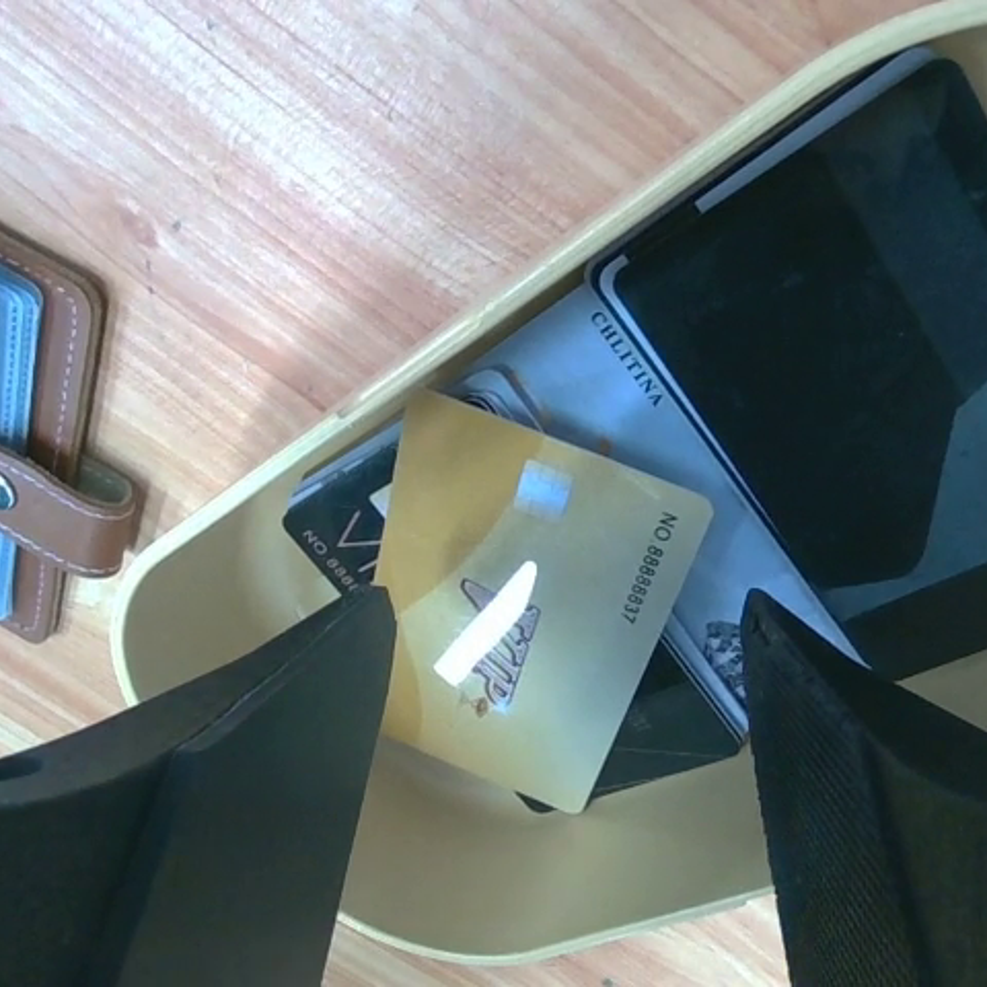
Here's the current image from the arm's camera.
**Question:** How far are the pincers' tips from the card holder at (58, 502)? Round it.
**Answer:** 11 centimeters

**Question:** Project the fingertip-to-yellow-gold card at (543, 539) vector onto the approach axis: how long is it? Round it.
**Answer:** 1 centimeter

